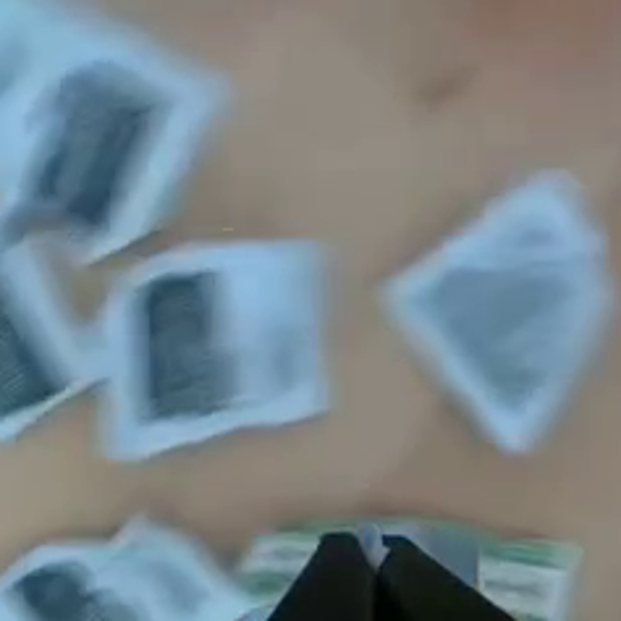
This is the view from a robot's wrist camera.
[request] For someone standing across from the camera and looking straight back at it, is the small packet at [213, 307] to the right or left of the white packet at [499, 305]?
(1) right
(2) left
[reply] (1)
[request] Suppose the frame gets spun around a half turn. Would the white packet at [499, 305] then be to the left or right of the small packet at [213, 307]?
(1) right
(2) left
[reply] (2)
